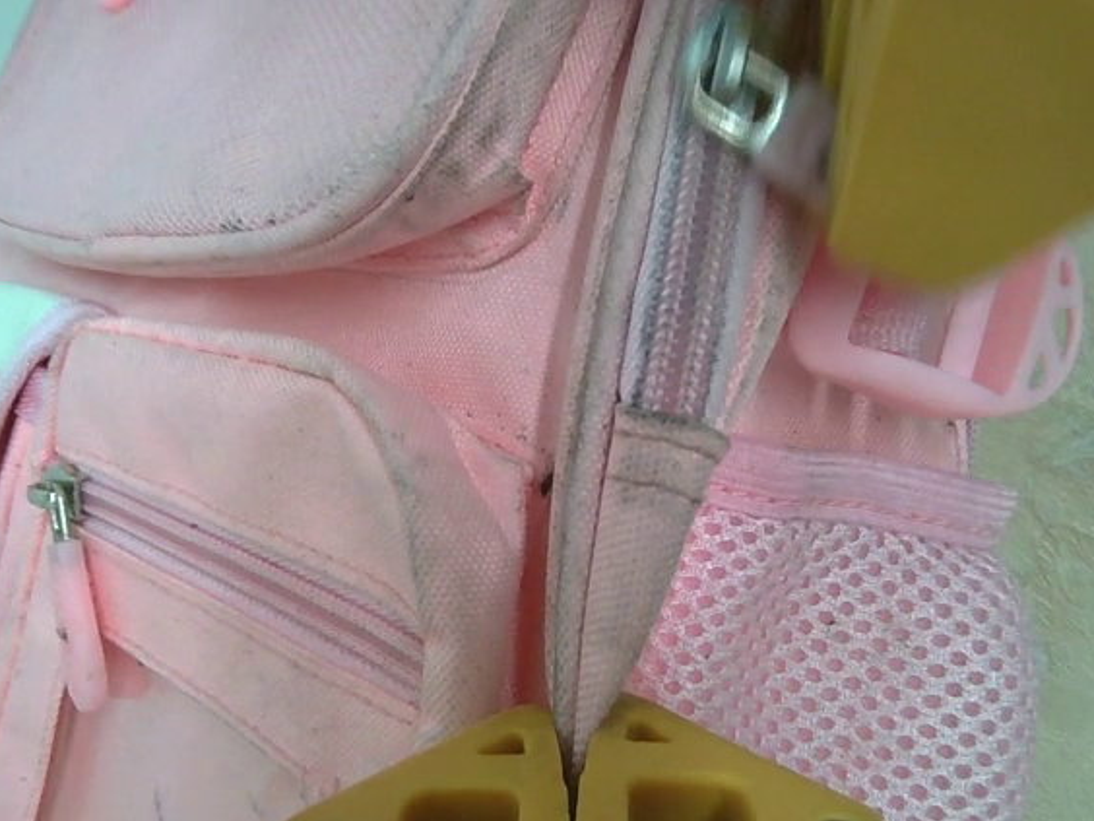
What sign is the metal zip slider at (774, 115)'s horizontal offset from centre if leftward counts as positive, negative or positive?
negative
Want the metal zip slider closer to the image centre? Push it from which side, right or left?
right
